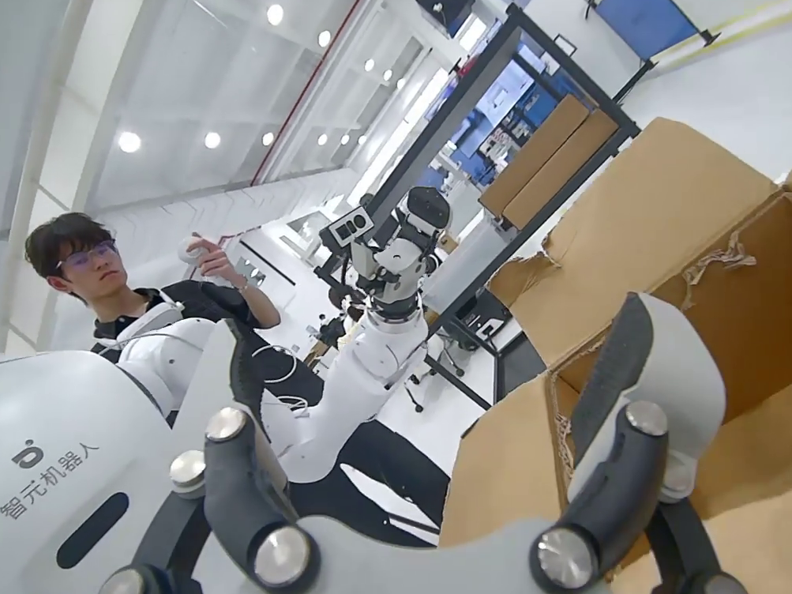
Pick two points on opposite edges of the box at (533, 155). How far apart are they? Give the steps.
Real size ≈ 30.8 cm
Edge pixels: (487, 209), (580, 102)
Apparent size = sqrt((580 - 487)^2 + (209 - 102)^2) = 142 px
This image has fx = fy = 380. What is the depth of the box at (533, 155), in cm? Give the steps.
Distance from the camera = focal length * real size / apparent size = 380 * 30.8 / 142 = 82.4 cm
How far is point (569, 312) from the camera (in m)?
0.362
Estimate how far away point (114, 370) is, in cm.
38.3
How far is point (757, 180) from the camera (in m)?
0.281
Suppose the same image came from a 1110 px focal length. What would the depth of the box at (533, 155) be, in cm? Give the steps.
Distance from the camera = focal length * real size / apparent size = 1110 * 30.8 / 142 = 240.8 cm
